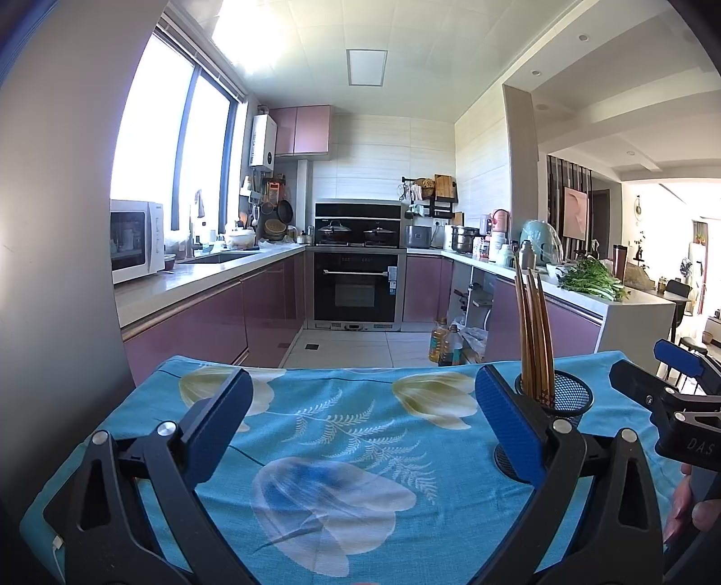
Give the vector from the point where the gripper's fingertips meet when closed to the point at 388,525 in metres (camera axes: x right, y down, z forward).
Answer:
(0.021, 0.162, 0.039)

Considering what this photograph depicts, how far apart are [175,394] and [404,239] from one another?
2601 mm

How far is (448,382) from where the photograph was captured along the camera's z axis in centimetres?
38.8

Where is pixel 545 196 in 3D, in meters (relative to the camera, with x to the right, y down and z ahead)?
(2.381, -1.230, 2.909)

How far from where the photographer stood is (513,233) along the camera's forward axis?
1757mm

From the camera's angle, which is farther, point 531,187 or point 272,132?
point 272,132

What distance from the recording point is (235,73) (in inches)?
61.87

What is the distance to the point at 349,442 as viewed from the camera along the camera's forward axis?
27.8cm

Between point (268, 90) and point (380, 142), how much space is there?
1349 mm

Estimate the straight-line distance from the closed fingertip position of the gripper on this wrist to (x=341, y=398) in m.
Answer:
0.25

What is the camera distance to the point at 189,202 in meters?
1.62

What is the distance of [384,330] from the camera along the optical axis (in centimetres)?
262.1

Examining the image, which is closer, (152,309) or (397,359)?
(152,309)

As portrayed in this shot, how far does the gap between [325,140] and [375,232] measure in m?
1.09

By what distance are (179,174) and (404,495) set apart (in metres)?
1.93

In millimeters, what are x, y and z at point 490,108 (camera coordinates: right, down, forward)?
(1076, -1549, 1801)

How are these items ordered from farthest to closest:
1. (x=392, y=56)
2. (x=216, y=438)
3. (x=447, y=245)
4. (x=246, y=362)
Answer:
(x=447, y=245), (x=392, y=56), (x=246, y=362), (x=216, y=438)

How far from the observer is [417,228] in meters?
2.55

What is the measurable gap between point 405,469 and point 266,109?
2.97 metres

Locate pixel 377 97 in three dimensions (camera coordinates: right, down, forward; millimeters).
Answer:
(137, -1889, 2238)

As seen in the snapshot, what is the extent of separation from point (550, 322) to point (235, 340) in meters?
1.26

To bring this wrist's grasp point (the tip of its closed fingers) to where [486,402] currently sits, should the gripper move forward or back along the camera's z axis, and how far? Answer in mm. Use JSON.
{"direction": "back", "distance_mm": 31}

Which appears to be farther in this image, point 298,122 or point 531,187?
point 298,122

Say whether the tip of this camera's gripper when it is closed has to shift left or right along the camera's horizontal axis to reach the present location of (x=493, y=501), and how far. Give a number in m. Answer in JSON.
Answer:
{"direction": "right", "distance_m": 0.122}

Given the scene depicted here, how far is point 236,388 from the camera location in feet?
0.31

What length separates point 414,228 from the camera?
255.0 centimetres

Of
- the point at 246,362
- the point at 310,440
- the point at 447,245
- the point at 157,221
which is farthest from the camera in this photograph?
the point at 447,245
